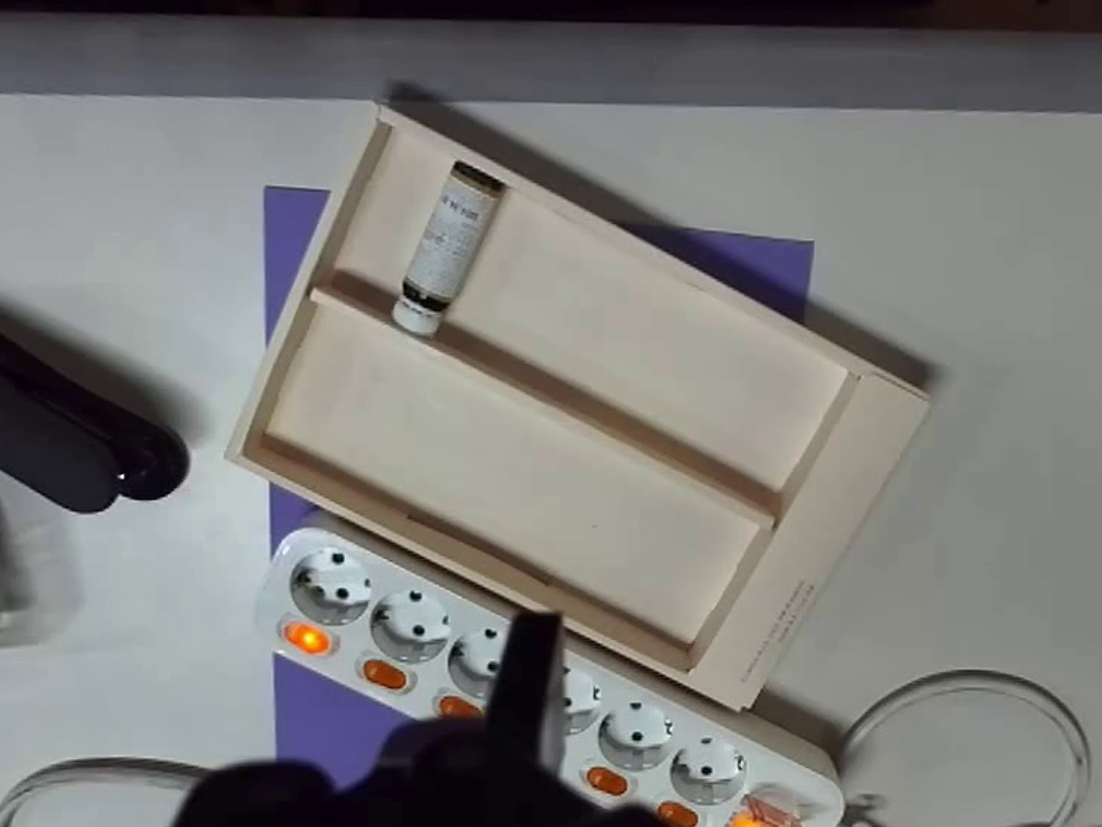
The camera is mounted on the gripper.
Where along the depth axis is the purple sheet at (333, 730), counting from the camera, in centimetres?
58.9
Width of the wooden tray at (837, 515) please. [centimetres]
18.3
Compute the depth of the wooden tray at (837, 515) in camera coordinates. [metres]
0.529
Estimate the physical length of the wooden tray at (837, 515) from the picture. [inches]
11.2
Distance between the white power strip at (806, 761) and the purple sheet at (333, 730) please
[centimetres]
25.6
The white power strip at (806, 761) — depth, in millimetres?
557
